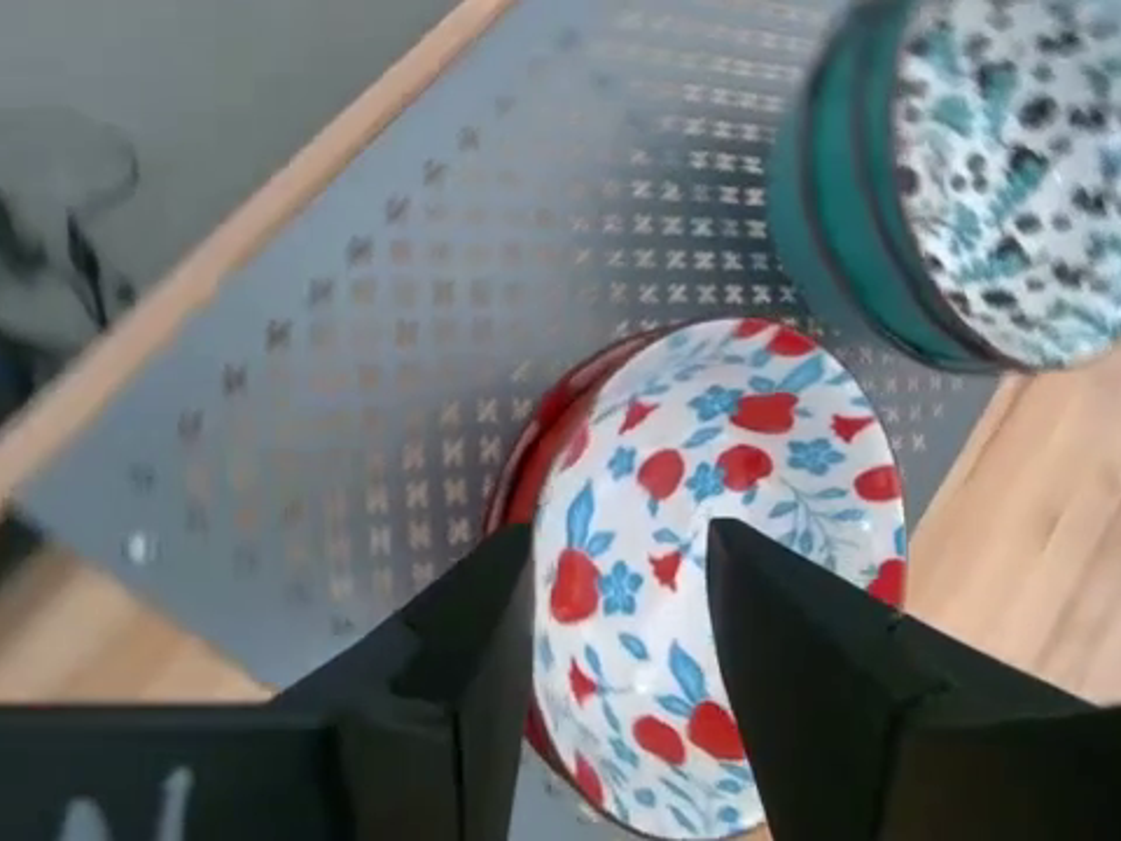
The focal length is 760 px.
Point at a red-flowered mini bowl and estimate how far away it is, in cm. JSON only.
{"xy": [734, 431], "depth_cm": 21.2}
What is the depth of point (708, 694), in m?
0.209
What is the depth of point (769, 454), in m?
0.214
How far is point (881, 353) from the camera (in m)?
0.281
